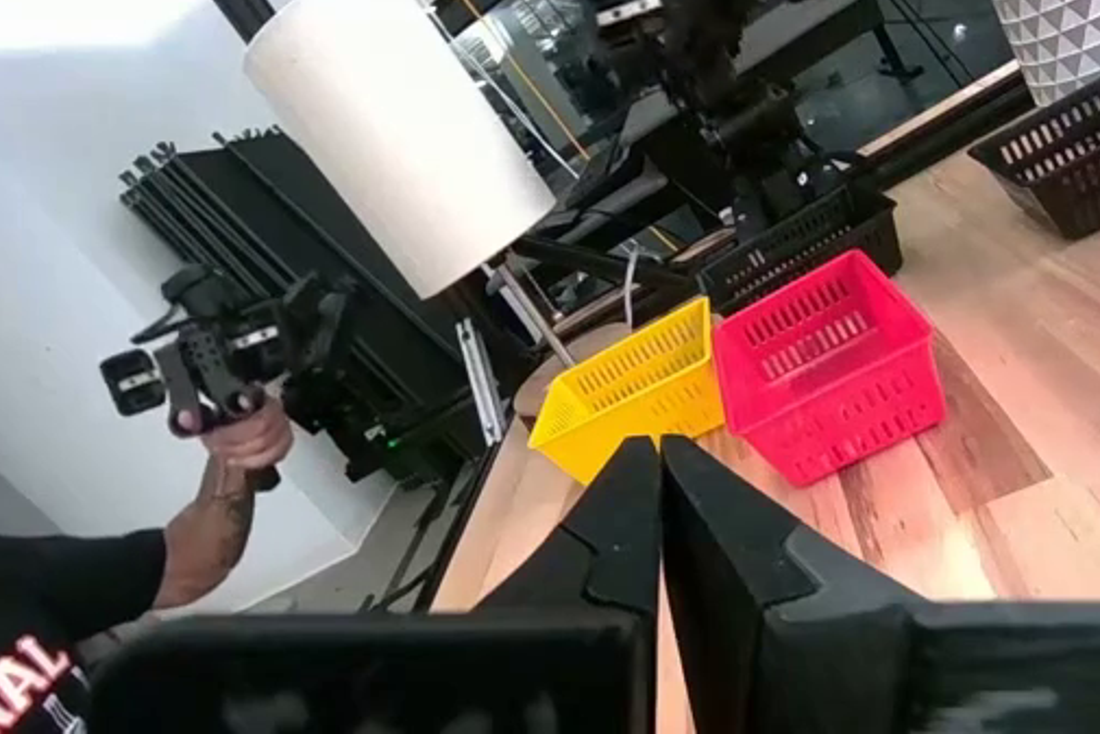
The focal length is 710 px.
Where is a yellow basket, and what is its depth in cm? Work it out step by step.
Pixel: (658, 395)
Opposite edges: (536, 448), (712, 361)
Apparent span = sqrt((712 - 536)^2 + (448 - 361)^2) = 196 px
Real span: about 14.1 cm
Depth = focal length * real span / apparent span = 710 * 14.1 / 196 = 51.1 cm
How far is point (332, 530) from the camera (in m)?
3.28
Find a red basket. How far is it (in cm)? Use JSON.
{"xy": [824, 353], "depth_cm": 49.3}
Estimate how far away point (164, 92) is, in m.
2.92
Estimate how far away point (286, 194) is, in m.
3.15
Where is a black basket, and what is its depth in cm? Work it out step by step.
Pixel: (765, 273)
Opposite edges: (699, 272), (894, 224)
Apparent span = sqrt((894 - 699)^2 + (272 - 224)^2) = 201 px
Real span: about 14.9 cm
Depth = focal length * real span / apparent span = 710 * 14.9 / 201 = 52.6 cm
